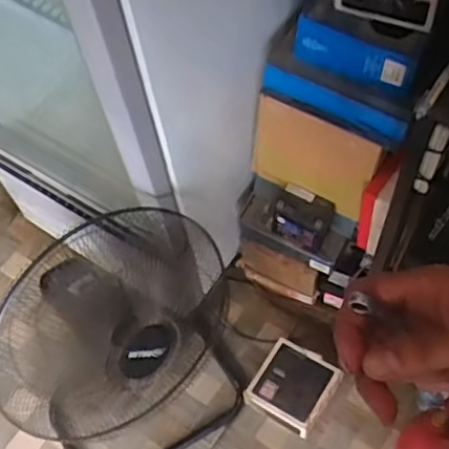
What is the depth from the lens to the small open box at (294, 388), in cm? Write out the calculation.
Edges: (315, 352), (272, 418)
Real size across the line of sight ≈ 18.7 cm
Apparent size = √((315 - 272)² + (418 - 352)²) = 79 px
Focal length ≈ 640 px
Distance from the camera = focal length · real size / apparent size = 640 · 18.7 / 79 = 151.5 cm
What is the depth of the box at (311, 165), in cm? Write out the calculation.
Edges: (256, 119), (374, 172)
Real size across the line of sight ≈ 25.1 cm
Apparent size = √((374 - 256)² + (172 - 119)²) = 129 px
Distance from the camera = focal length · real size / apparent size = 640 · 25.1 / 129 = 124.5 cm
